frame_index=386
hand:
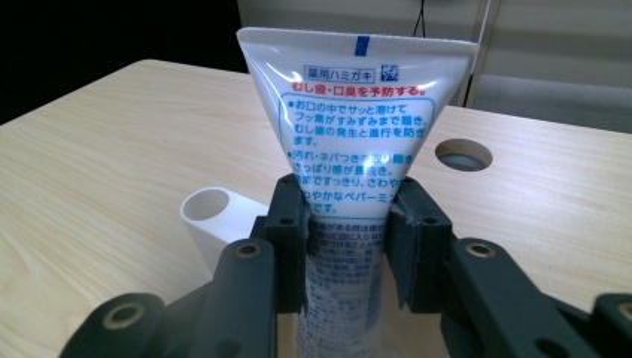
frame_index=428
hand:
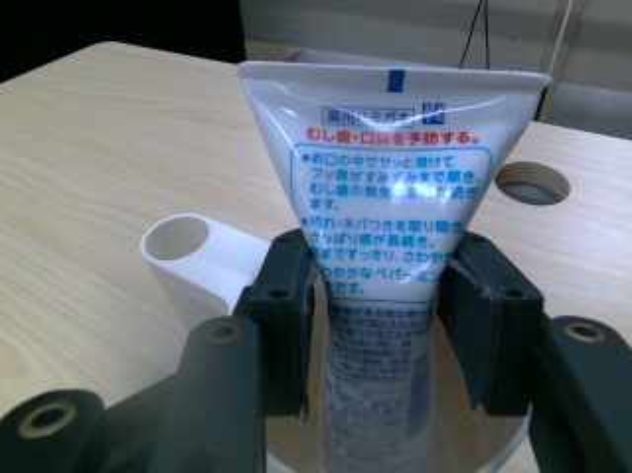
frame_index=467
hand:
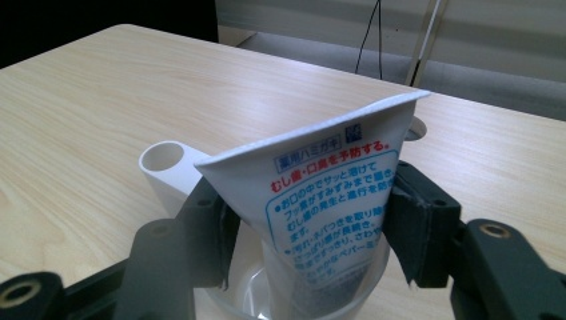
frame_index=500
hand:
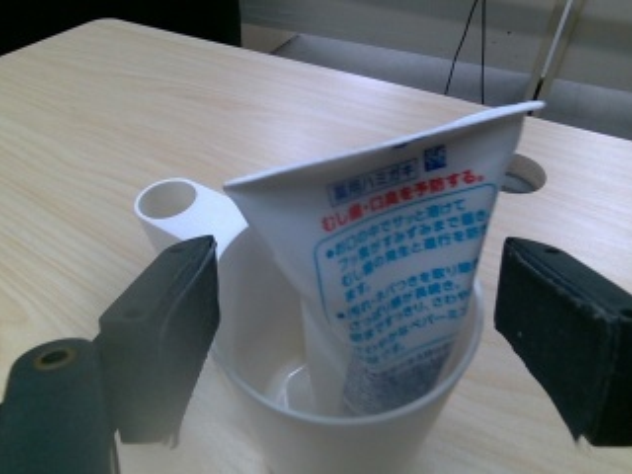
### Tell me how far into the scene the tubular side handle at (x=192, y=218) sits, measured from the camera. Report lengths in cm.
13.7

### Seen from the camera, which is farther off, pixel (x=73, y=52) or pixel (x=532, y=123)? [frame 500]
pixel (x=73, y=52)

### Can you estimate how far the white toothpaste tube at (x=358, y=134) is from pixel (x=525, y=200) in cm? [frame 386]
22.8

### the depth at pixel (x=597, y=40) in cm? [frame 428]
117.9

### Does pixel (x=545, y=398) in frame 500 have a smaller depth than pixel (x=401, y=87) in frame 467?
Yes.

